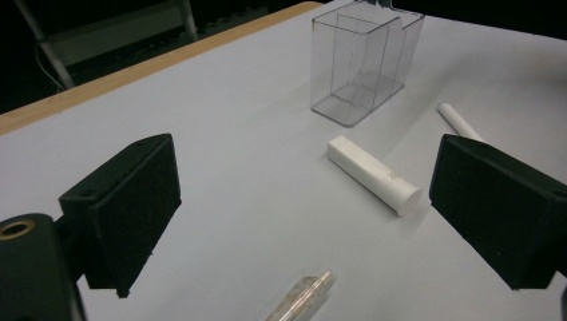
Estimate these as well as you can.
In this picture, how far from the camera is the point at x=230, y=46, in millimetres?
499 millimetres
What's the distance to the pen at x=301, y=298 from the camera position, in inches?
7.4 inches
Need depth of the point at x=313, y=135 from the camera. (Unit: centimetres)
31.4 centimetres
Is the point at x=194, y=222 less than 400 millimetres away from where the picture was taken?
Yep
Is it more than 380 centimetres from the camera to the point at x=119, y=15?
Nope
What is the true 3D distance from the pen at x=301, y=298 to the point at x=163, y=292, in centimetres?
9.5 centimetres
